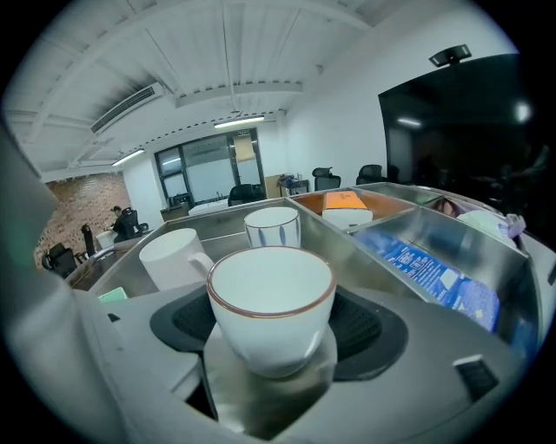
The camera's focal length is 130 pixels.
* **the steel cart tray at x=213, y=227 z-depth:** 0.32 meters
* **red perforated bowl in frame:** no
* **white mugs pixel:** x=169, y=257
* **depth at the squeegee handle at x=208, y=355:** not visible
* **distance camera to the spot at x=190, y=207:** 4.01 meters
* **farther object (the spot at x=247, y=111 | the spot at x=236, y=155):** the spot at x=236, y=155
